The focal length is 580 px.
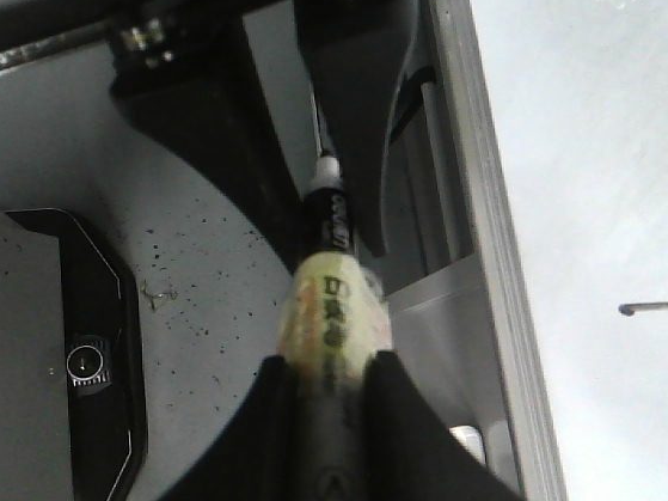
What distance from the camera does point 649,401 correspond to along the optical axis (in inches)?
9.62

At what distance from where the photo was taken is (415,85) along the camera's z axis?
452mm

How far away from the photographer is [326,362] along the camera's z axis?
4.32 inches

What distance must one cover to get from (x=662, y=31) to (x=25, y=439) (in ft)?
2.378

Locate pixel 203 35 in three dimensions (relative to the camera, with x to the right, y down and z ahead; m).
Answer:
(-0.024, -0.039, 0.106)

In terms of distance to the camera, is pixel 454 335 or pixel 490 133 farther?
pixel 454 335

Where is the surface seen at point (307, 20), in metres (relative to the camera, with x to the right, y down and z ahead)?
(-0.005, -0.041, 0.103)

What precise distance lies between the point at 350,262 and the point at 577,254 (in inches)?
6.68

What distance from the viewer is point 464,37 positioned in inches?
12.12

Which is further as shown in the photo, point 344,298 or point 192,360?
point 192,360

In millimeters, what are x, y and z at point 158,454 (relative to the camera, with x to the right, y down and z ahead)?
(-288, 334, 968)

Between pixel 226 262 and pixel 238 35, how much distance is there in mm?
955

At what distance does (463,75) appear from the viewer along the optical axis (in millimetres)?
307

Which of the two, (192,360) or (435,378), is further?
(192,360)

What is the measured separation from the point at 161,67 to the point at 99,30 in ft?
0.048

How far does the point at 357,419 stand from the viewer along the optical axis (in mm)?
102

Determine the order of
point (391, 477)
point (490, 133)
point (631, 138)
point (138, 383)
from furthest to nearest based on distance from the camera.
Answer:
1. point (138, 383)
2. point (490, 133)
3. point (631, 138)
4. point (391, 477)

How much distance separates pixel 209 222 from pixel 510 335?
861mm

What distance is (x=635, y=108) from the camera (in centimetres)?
25.8

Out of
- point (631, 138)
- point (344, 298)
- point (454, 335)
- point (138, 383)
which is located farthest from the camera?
point (138, 383)

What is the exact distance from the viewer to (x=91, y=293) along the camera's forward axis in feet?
2.882

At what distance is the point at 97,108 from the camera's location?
108.4 centimetres

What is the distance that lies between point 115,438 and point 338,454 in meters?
0.865
